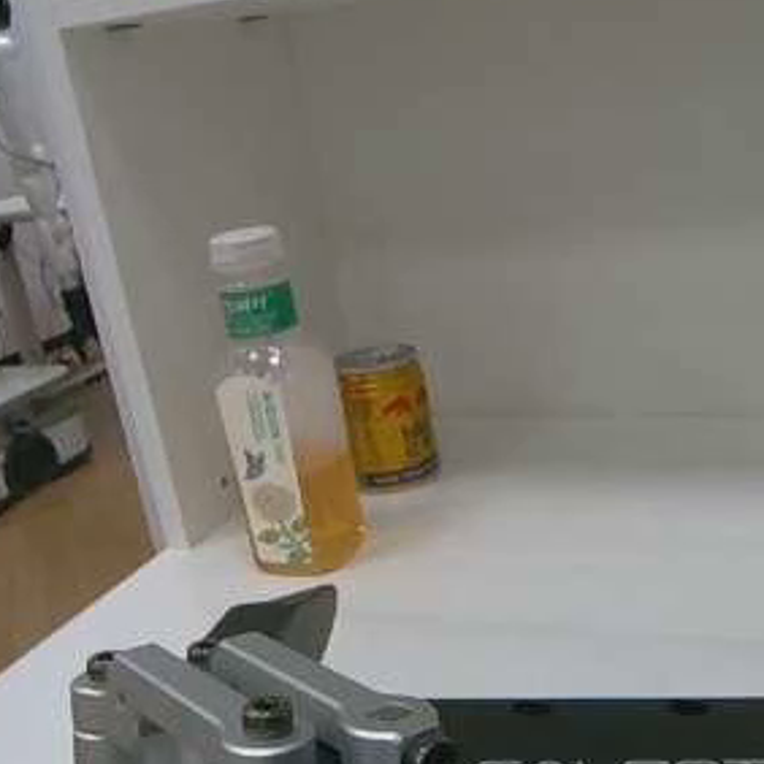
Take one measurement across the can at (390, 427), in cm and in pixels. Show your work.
True size ≈ 9.5 cm
Edge pixels: (376, 348), (401, 484)
Size in the image = √((401 − 376)² + (484 − 348)²) = 138 px
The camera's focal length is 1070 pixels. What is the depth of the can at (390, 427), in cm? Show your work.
Distance = focal length × true size / size in the image = 1070 × 9.5 / 138 = 73.7 cm
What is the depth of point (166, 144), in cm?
67.8
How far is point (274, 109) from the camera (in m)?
0.792
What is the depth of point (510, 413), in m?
0.847
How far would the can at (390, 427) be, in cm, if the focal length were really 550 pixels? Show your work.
Distance = focal length × true size / size in the image = 550 × 9.5 / 138 = 37.9 cm
